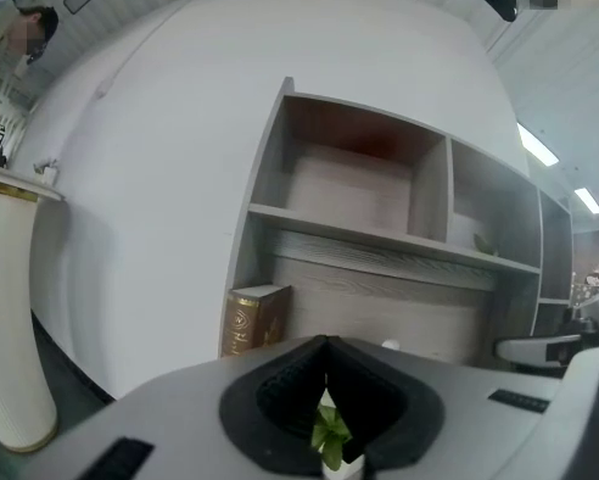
pixel <296, 330> range from camera (meters): 0.35
pixel <430, 238> vs pixel <230, 213> farther: pixel <230, 213>
pixel <216, 194> z-depth (meters): 0.41
depth reading for pixel <429, 290> (meters): 0.34
depth at pixel <342, 311> (meters): 0.35
sensor-to-pixel <263, 169> distance (meters): 0.28
